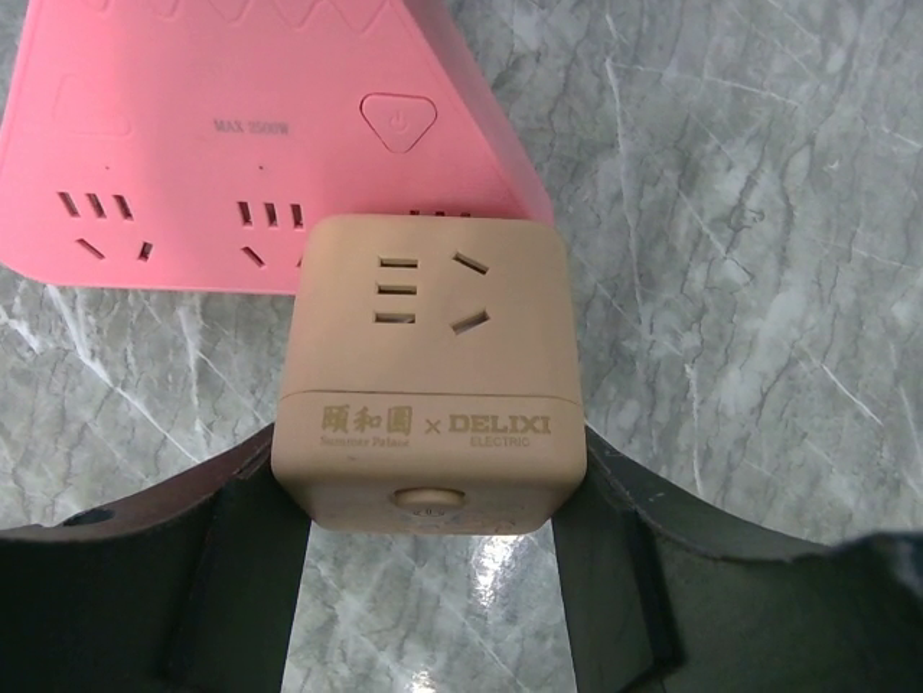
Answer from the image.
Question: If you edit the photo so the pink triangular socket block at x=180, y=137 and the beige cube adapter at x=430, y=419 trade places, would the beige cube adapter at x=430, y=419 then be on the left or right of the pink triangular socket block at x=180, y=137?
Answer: Left.

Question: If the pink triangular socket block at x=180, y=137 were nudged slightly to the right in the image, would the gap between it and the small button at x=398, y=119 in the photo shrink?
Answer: Yes.

